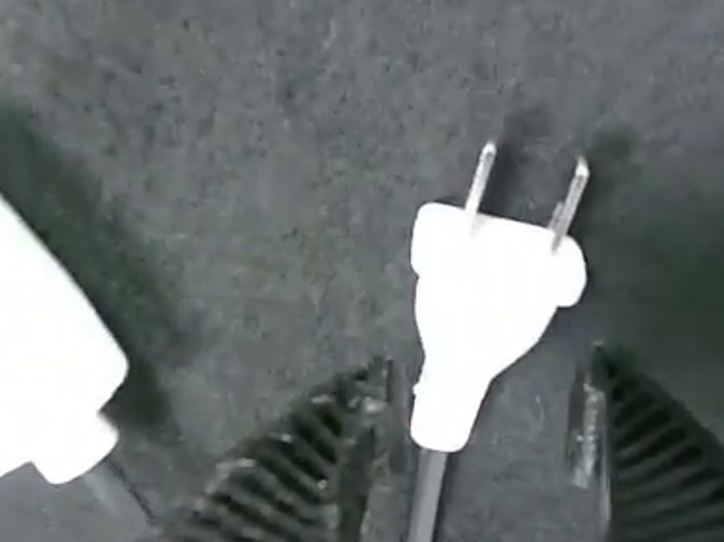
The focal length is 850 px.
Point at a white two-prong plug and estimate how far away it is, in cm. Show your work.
Pixel: (496, 274)
Edge pixels: (416, 296), (577, 299)
Size in pixels = √((577 − 416)² + (299 − 296)²) = 161 px
Physical size ≈ 2.4 cm
Depth = focal length × physical size ÷ size in pixels = 850 × 2.4 ÷ 161 = 12.7 cm
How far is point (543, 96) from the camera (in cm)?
11.1
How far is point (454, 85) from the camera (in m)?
0.111
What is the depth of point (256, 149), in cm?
11.8
